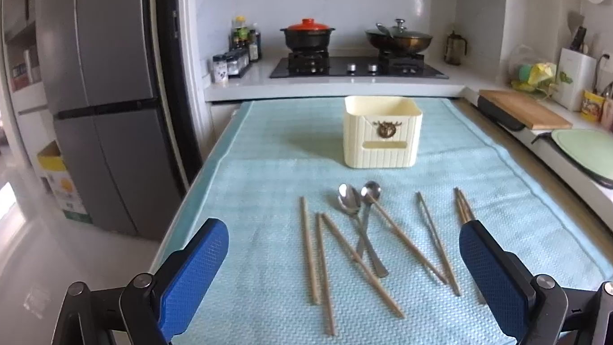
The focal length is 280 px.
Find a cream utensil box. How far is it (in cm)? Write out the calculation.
Position in the image: (383, 128)
Edges: (343, 132), (419, 132)
Span in the image = 419 - 343 = 76 px
Actual span ~ 16.1 cm
Depth = focal length * actual span / span in the image = 280 * 16.1 / 76 = 59.3 cm
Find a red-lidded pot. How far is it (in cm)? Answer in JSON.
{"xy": [308, 35], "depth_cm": 111.8}
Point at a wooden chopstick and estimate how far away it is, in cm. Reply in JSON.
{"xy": [372, 280], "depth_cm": 34.6}
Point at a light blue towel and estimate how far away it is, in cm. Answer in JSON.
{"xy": [255, 344], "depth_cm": 25.2}
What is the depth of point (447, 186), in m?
0.54
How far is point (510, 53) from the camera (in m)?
1.06
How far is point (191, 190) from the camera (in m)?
0.51
